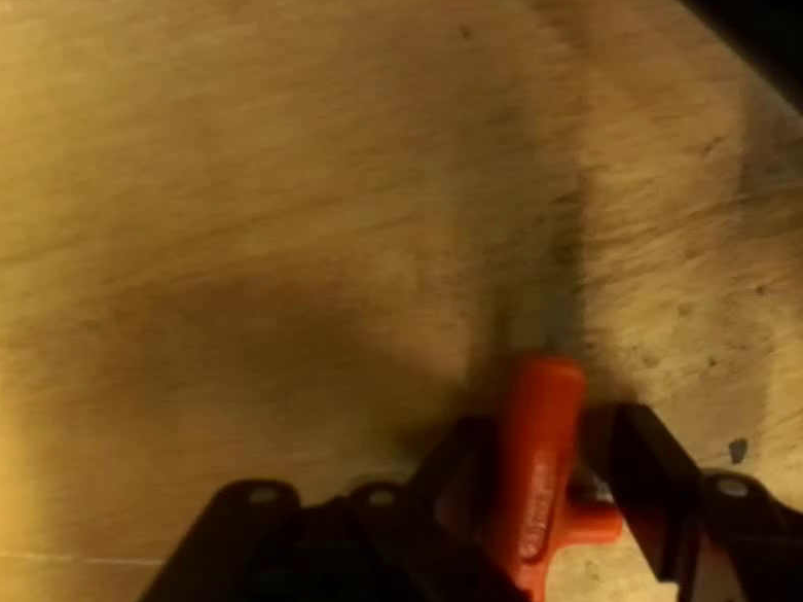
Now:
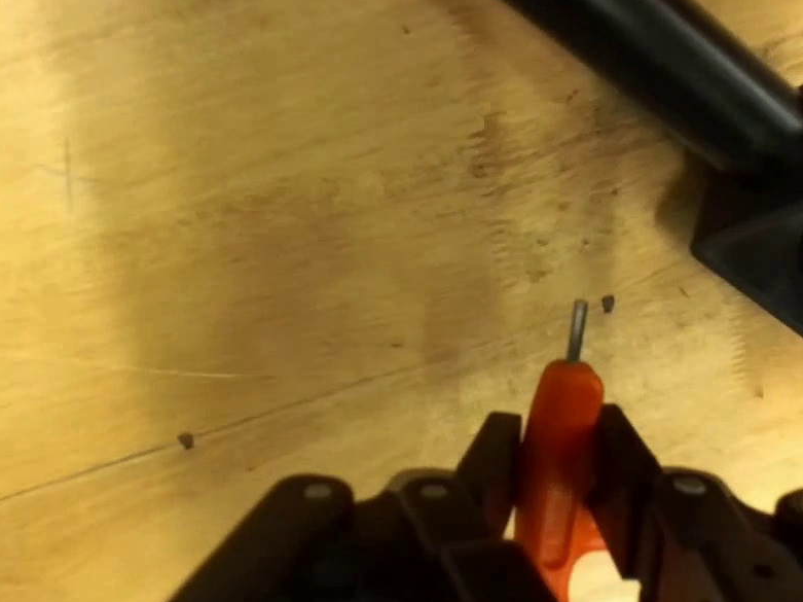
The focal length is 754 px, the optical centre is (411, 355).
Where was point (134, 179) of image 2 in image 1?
[8, 254]
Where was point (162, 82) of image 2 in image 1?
[60, 96]
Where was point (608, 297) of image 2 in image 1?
[738, 442]
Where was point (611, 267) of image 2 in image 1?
[746, 398]
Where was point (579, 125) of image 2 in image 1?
[717, 189]
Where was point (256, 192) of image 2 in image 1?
[213, 280]
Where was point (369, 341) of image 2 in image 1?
hidden
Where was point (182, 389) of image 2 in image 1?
[83, 584]
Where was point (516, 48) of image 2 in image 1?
[633, 69]
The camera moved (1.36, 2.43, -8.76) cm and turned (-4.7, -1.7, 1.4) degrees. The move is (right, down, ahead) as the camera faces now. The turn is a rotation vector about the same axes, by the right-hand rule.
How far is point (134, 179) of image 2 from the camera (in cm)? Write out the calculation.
Same point in image 1: (8, 254)
Lens distortion: small
Without the rotation = (8, 254) rotated by (4.7, 1.7, -1.4) degrees = (28, 202)
Shift in x = 28 − 134 = -106 px
Pixels from centre = 28 − 411 = -383 px
Depth = (focal length × move right − pixels from centre × move ahead) / shift = (754 × 1.36 − (-383) × (-8.76)) / (-106) = (1025.44 − 3355.08) / (-106) = -2329.64 / (-106) = 22.0 cm
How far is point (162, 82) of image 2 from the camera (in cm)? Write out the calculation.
Same point in image 1: (60, 96)
Lens distortion: small
Without the rotation = (60, 96) rotated by (4.7, 1.7, -1.4) degrees = (69, 37)
Shift in x = 69 − 162 = -93 px
Pixels from centre = 69 − 411 = -342 px
Depth = (focal length × move right − pixels from centre × move ahead) / shift = (754 × 1.36 − (-342) × (-8.76)) / (-93) = (1025.44 − 2995.92) / (-93) = -1970.48 / (-93) = 21.2 cm
